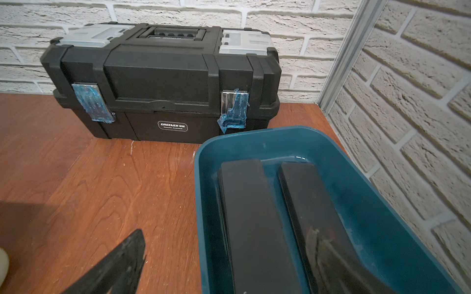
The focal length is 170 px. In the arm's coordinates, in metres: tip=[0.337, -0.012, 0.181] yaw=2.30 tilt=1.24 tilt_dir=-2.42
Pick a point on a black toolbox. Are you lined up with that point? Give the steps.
Black toolbox: pixel (160, 81)
Going straight down, the gripper lands at: (223, 281)
Gap right in the image: about -0.107 m
Gap up in the image: about 0.216 m
Image right, in the arm's axes = (cos(yaw), sin(yaw)) = (cos(2.30), sin(2.30)) = (-0.666, 0.746)
Image up, in the arm's axes = (-sin(yaw), cos(yaw)) = (-0.746, -0.666)
Move = gap right * image right + gap up * image up = -0.107 * (-0.666, 0.746) + 0.216 * (-0.746, -0.666) = (-0.090, -0.224) m
Target = tip + move = (0.337, -0.012) + (-0.090, -0.224) = (0.247, -0.236) m
Length of the move = sqrt((-0.090)^2 + (-0.224)^2) = 0.241 m
Lined up (within 0.02 m)? 0.241 >= 0.02, so no
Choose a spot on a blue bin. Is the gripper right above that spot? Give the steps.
Blue bin: pixel (382, 228)
Going straight down, the gripper lands at: (223, 281)
Gap right in the image: about 0.219 m
Gap up in the image: about 0.054 m
Image right, in the arm's axes = (cos(yaw), sin(yaw)) = (cos(2.30), sin(2.30)) = (-0.666, 0.746)
Image up, in the arm's axes = (-sin(yaw), cos(yaw)) = (-0.746, -0.666)
Move = gap right * image right + gap up * image up = 0.219 * (-0.666, 0.746) + 0.054 * (-0.746, -0.666) = (-0.186, 0.127) m
Target = tip + move = (0.337, -0.012) + (-0.186, 0.127) = (0.151, 0.115) m
Length of the move = sqrt((-0.186)^2 + 0.127^2) = 0.225 m
Lined up (within 0.02 m)? 0.225 >= 0.02, so no
